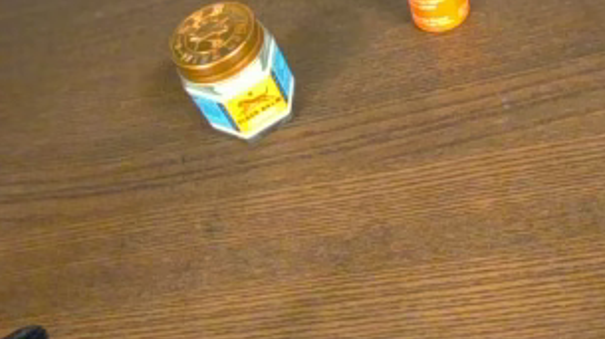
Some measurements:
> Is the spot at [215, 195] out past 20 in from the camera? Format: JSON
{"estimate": false}
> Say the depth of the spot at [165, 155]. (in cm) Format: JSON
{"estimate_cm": 31.3}
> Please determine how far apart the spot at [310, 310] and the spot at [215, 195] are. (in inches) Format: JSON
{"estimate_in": 2.9}
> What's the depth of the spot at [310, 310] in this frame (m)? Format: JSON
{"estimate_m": 0.239}
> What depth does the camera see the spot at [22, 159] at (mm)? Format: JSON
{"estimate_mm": 347}
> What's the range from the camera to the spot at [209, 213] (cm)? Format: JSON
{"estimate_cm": 28.3}
